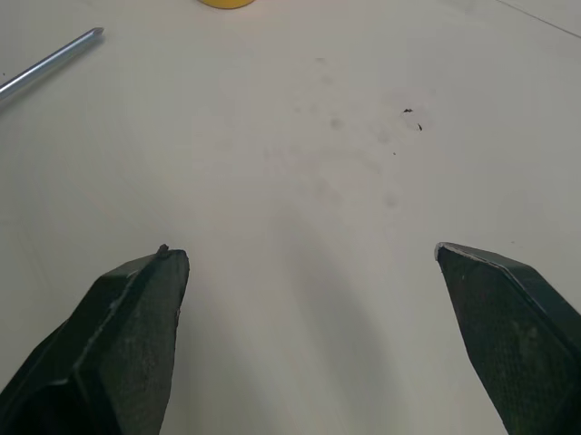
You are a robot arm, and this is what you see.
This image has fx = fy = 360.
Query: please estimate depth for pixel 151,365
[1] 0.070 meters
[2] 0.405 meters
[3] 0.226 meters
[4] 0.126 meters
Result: 1
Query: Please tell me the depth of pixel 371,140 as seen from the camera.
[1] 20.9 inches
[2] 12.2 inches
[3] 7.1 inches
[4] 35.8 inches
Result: 3
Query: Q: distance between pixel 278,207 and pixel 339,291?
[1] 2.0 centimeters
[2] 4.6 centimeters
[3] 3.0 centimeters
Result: 2
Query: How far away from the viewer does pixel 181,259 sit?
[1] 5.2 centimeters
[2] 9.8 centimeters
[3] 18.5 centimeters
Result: 2
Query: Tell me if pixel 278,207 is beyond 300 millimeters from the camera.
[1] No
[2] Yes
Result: 1
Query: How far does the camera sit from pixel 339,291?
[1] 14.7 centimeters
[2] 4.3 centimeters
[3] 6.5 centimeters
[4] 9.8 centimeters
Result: 1
